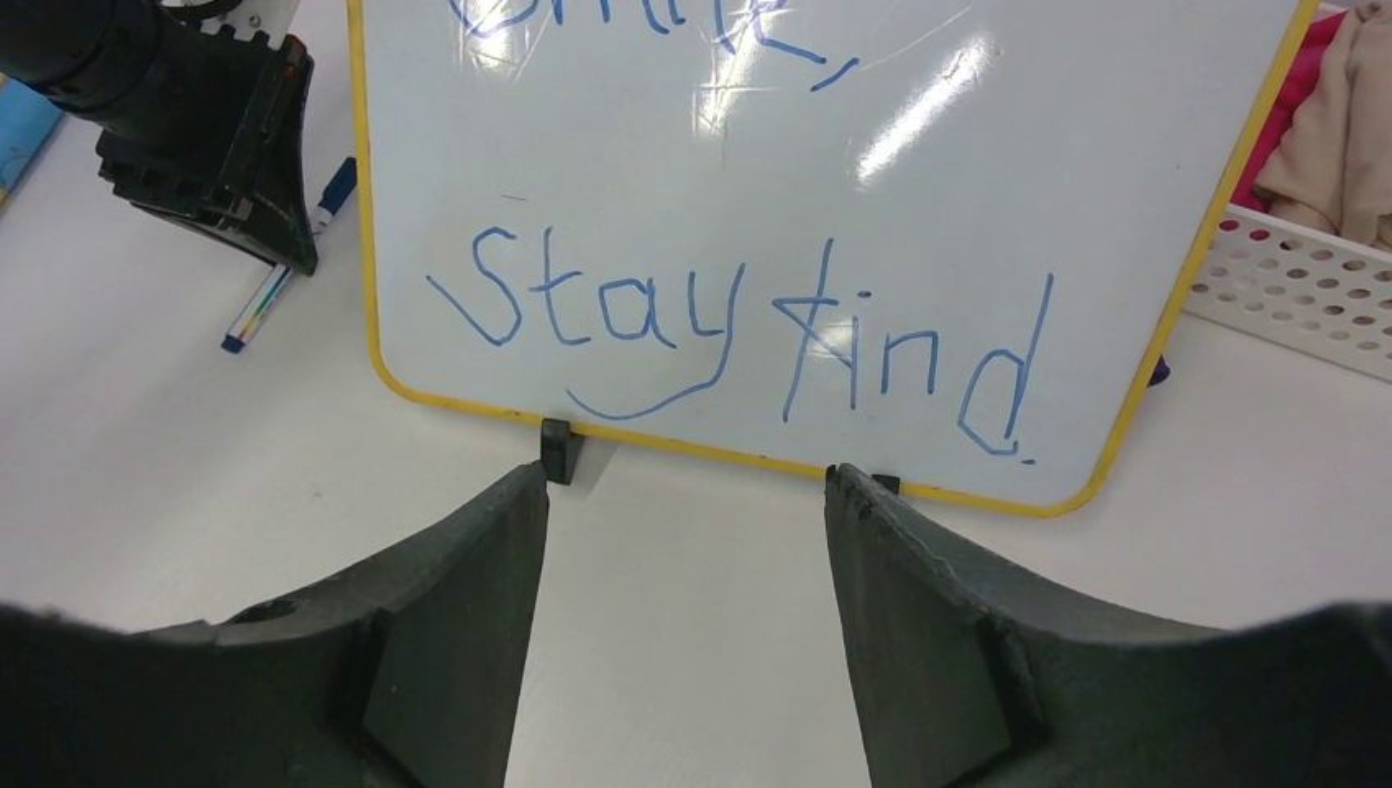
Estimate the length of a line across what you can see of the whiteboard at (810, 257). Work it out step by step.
Actual span ≈ 35.0 cm
Edge pixels: (365, 257), (1200, 257)
Span in the image = 1200 − 365 = 835 px
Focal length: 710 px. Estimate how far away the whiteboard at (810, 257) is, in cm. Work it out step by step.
Distance = focal length × actual span ÷ span in the image = 710 × 35.0 ÷ 835 = 29.8 cm
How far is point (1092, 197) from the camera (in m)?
0.271
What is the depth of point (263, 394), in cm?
37.8
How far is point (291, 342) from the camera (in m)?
0.394
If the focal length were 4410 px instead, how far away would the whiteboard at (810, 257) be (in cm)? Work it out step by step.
Distance = focal length × actual span ÷ span in the image = 4410 × 35.0 ÷ 835 = 184.9 cm
